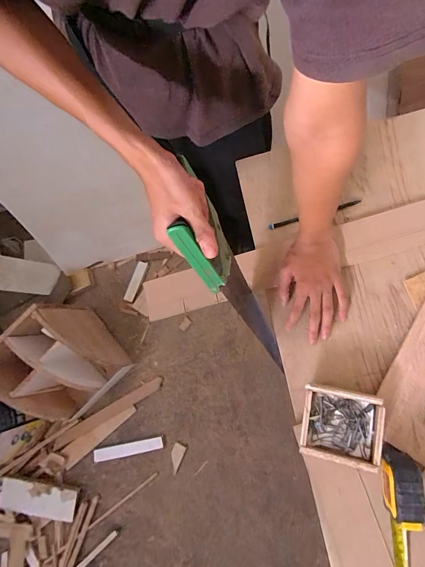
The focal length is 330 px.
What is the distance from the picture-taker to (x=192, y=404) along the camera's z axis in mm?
1298

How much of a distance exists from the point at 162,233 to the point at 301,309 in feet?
0.864

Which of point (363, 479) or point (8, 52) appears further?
point (363, 479)

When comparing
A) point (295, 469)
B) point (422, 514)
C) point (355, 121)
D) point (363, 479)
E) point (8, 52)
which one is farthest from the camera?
point (295, 469)

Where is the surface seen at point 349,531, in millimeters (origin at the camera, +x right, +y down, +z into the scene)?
(200, 354, 474)

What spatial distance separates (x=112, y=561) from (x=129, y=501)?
18.3 centimetres

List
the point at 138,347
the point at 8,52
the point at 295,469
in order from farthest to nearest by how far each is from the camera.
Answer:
the point at 138,347
the point at 295,469
the point at 8,52

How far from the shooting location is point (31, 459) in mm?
1375

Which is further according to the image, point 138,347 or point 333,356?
point 138,347

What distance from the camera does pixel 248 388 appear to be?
1.289m

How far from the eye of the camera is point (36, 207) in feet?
4.443

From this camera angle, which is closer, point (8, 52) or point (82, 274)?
point (8, 52)

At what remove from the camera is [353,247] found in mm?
529

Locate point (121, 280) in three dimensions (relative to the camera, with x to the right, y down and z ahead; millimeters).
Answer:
(-372, -22, 1459)

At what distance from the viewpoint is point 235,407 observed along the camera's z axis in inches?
50.34

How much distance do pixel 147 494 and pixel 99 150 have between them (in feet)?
4.513

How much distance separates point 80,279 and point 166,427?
70.7 centimetres

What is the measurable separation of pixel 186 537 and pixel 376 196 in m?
1.309

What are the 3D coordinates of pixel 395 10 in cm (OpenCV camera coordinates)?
(10.6, -15.9, 16.7)

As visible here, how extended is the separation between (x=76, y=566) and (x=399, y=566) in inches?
48.40

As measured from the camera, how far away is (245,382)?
51.05 inches

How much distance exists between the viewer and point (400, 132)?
1.778 ft

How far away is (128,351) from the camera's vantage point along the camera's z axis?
1385 mm
